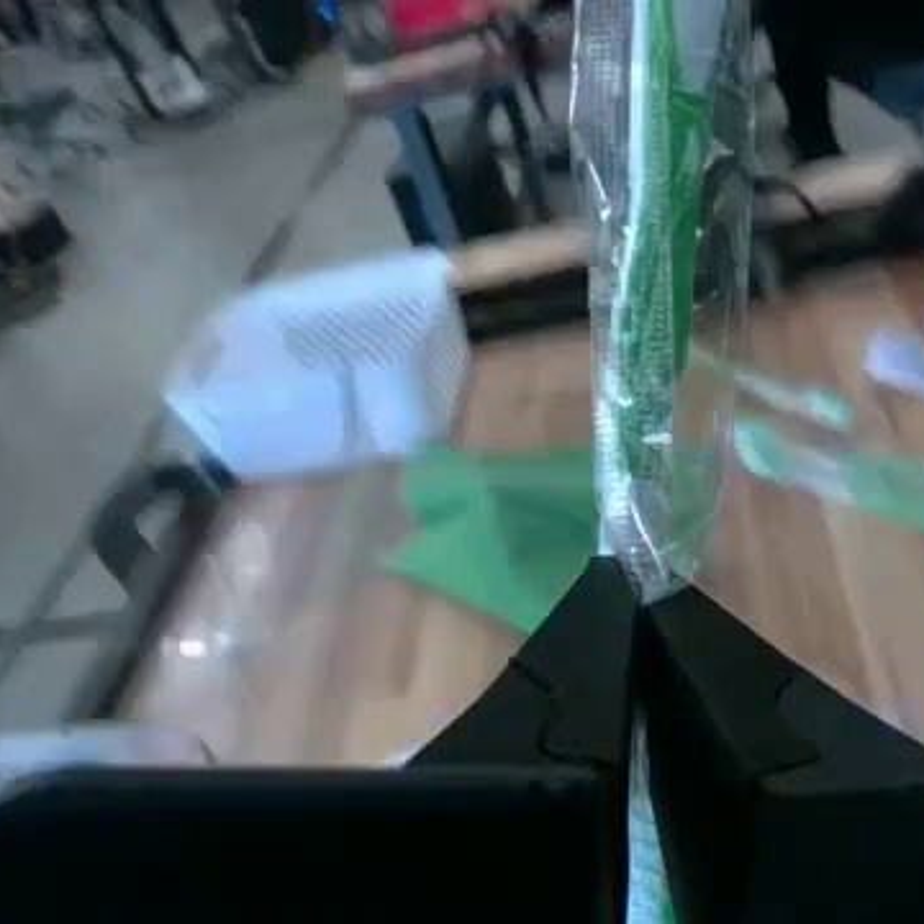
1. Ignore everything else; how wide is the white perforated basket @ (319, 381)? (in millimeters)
208 millimeters.
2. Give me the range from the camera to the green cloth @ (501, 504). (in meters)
0.462 meters.
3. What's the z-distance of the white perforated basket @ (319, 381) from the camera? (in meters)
0.531 meters.
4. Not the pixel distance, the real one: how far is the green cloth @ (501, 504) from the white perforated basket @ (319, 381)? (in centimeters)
15.9 centimeters.
